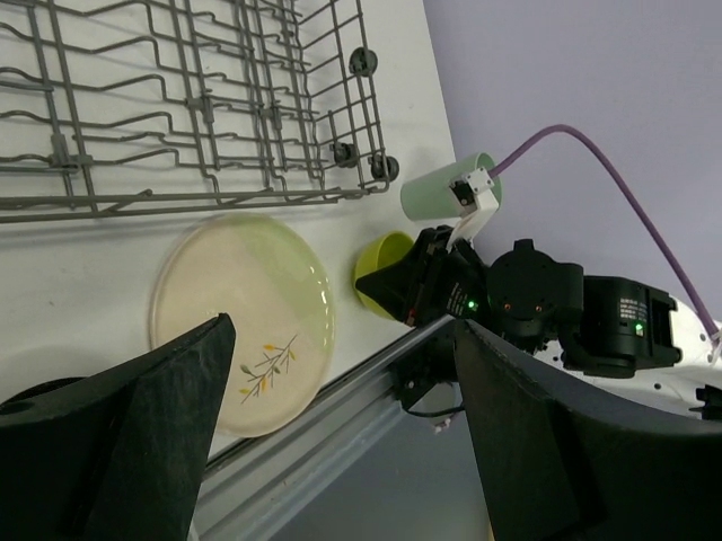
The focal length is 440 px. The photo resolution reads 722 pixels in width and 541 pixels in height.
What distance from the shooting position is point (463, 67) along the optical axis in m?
0.815

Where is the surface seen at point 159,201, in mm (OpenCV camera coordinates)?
(-169, -61, 371)

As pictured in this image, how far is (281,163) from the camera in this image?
0.483 m

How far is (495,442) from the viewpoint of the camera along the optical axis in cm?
10.7

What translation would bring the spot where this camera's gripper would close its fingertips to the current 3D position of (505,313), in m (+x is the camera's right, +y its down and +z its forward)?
(0.122, 0.014, 0.201)

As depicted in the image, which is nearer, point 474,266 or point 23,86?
point 23,86

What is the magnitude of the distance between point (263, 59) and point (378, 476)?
51.2 cm

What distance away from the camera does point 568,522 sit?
7.3 centimetres

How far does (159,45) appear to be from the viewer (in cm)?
38.4

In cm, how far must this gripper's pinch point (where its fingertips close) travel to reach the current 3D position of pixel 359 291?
35.7

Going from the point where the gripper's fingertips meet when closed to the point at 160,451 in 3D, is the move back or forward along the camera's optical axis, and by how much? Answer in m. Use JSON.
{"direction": "back", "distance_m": 0.051}

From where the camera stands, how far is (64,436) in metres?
0.067

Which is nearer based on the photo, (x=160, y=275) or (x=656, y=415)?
(x=656, y=415)

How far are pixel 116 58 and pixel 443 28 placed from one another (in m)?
0.649

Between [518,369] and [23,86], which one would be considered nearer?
[518,369]

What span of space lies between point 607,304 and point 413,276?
0.173 m

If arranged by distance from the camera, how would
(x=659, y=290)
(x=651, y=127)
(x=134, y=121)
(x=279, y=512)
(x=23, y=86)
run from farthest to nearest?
(x=651, y=127), (x=279, y=512), (x=659, y=290), (x=134, y=121), (x=23, y=86)

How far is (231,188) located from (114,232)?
121mm

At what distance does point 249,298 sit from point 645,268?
2.115 ft

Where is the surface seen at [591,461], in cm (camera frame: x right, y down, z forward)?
(3.3, 2.7, 6.2)

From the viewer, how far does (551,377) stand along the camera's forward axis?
0.308 ft

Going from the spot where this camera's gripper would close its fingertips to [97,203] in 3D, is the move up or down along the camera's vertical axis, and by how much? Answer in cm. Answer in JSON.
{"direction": "up", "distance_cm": 7.1}

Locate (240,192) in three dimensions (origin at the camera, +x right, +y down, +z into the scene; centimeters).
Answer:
(-11.7, -8.1, 43.7)

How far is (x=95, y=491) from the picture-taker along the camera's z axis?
74 mm

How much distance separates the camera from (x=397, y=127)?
675mm

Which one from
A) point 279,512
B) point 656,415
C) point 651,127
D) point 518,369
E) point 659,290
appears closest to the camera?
point 656,415

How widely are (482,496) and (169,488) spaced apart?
2.591ft
